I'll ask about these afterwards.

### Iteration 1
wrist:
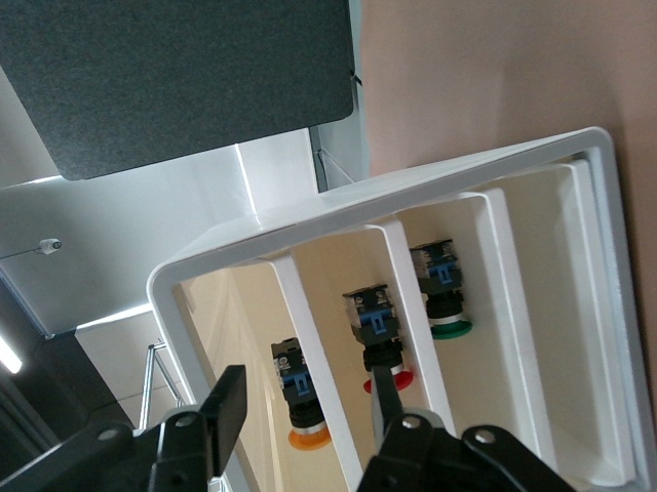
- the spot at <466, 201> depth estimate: 268 mm.
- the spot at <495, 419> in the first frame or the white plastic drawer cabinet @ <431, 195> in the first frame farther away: The spot at <495, 419> in the first frame.

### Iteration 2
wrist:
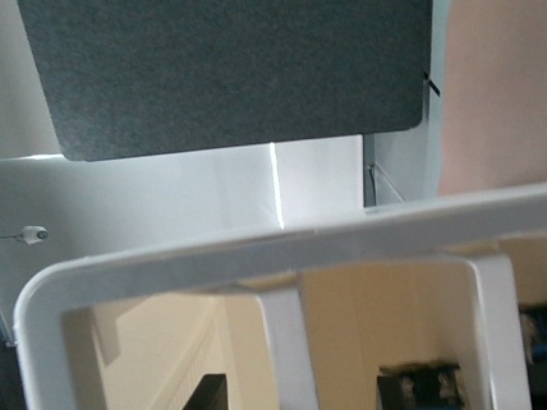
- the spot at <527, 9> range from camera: 392 mm.
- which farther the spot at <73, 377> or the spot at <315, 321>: The spot at <315, 321>.

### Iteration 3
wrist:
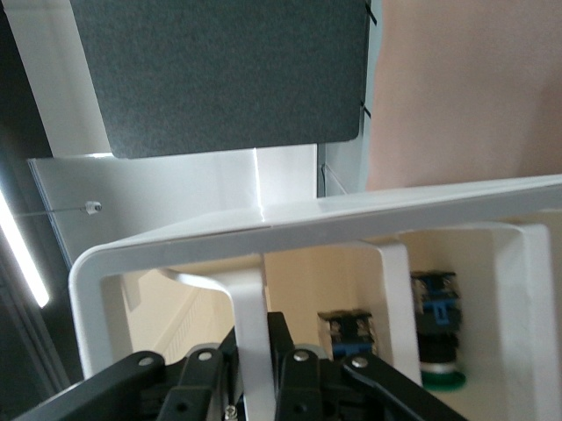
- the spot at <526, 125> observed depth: 270 mm.
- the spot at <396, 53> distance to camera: 477 mm.

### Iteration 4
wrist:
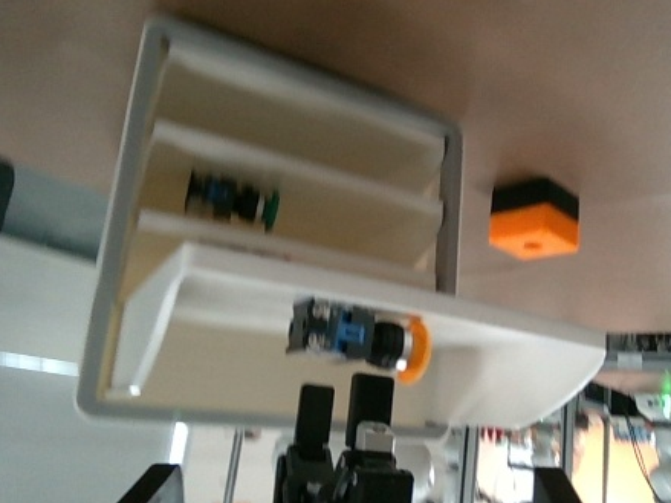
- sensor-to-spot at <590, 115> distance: 502 mm.
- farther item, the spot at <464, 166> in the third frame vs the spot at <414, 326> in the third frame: The spot at <464, 166> in the third frame.

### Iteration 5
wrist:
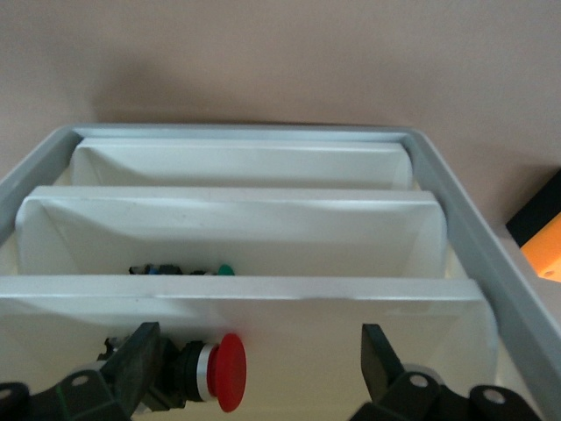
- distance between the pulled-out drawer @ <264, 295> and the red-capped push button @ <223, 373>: 49 mm.
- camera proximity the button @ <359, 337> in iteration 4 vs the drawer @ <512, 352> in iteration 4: The button.
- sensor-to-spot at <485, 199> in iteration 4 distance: 715 mm.
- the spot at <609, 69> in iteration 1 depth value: 248 mm.
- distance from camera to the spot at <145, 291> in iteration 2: 136 mm.
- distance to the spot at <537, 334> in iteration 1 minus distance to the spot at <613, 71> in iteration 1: 93 mm.
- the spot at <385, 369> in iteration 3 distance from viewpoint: 110 mm.
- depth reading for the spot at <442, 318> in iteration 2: 202 mm.
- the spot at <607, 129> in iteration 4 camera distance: 519 mm.
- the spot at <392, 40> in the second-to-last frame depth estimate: 453 mm.
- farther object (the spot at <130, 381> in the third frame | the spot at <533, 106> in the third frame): The spot at <533, 106> in the third frame.
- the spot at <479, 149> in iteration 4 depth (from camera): 593 mm.
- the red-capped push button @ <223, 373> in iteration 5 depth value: 170 mm.
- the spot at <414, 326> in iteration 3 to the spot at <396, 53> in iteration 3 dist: 436 mm.
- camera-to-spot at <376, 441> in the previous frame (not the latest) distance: 364 mm.
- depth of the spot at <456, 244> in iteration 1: 314 mm.
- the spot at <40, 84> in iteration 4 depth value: 605 mm.
